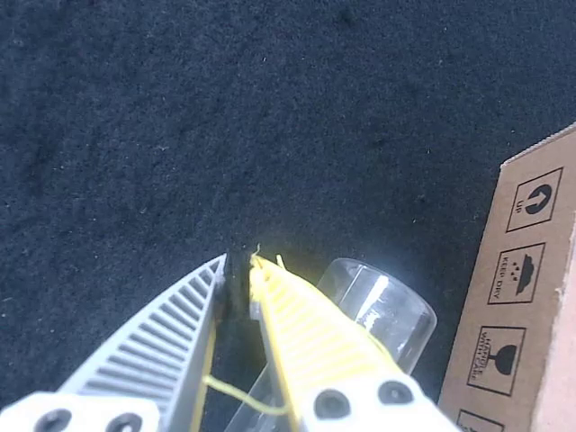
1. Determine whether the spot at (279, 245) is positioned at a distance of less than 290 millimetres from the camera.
yes
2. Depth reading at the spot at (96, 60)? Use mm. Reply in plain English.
Approximately 176 millimetres.
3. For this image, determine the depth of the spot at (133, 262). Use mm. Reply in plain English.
157 millimetres, roughly.
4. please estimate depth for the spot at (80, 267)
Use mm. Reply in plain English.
Roughly 154 millimetres.
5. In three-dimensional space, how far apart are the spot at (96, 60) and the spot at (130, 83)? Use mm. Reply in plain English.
~18 millimetres
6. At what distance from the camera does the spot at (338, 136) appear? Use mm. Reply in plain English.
Maybe 186 millimetres.
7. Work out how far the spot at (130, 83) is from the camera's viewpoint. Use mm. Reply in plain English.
176 millimetres or so.
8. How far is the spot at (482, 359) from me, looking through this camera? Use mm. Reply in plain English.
144 millimetres.
